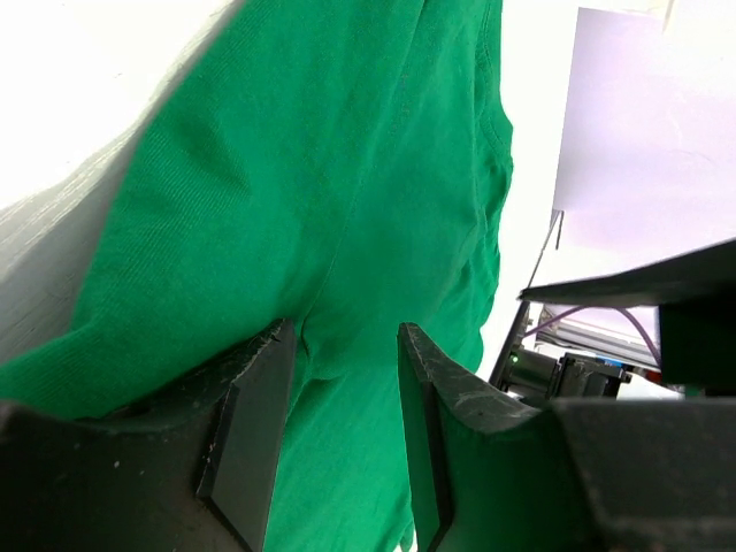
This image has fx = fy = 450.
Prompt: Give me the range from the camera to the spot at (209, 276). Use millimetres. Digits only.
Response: 107

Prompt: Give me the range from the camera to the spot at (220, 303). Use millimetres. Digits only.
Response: 112

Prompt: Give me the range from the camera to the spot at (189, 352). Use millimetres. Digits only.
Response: 107

